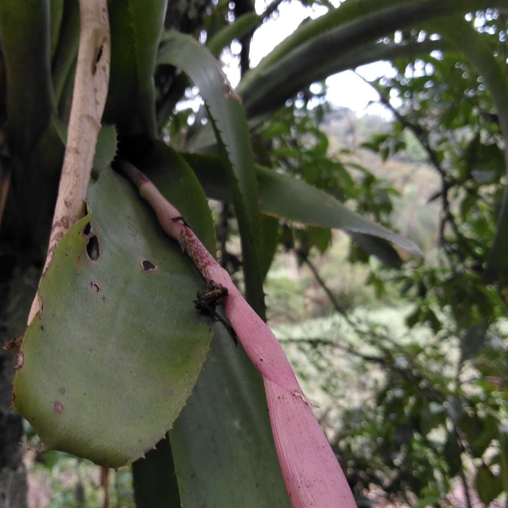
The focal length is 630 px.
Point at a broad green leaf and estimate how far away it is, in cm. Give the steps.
Position in the image: (111, 333)
Edge pixels: (94, 460), (128, 182)
Size in the image = √((128 − 94)² + (460 − 182)²) = 280 px
True size ≈ 8.5 cm
Depth = focal length × true size ÷ size in the image = 630 × 8.5 ÷ 280 = 19.1 cm
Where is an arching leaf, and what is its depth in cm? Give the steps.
Position in the image: (228, 146)
Edge pixels: (189, 37), (262, 314)
Size in the image = √((262 − 189)² + (314 − 37)²) = 286 px
True size ≈ 12.9 cm
Depth = focal length × true size ÷ size in the image = 630 × 12.9 ÷ 286 = 28.4 cm
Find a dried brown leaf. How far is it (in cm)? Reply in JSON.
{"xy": [83, 92], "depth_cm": 23.6}
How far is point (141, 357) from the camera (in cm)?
19.7
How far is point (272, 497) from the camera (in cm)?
21.5
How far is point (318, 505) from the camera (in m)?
0.149
